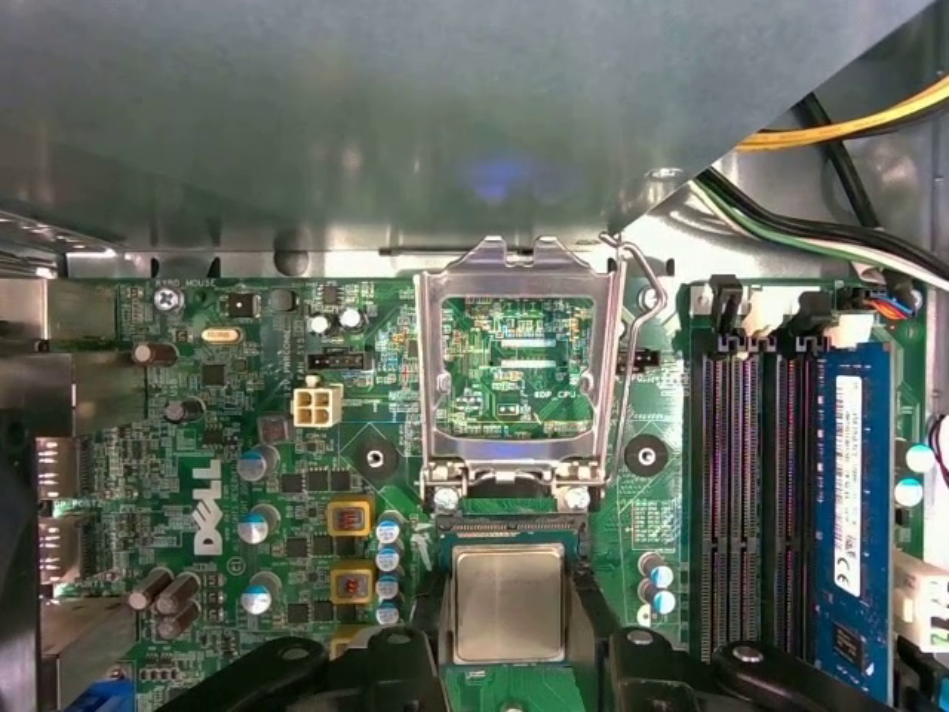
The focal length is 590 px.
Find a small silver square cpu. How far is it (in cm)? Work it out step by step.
Position in the image: (509, 619)
Endpoints: (507, 545), (507, 662)
Size in pixels = 662 - 545 = 117 px
Actual size ~ 3.3 cm
Depth = focal length * actual size / size in pixels = 590 * 3.3 / 117 = 16.6 cm
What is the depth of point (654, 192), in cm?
10.8
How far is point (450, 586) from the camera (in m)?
0.151
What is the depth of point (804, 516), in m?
0.161
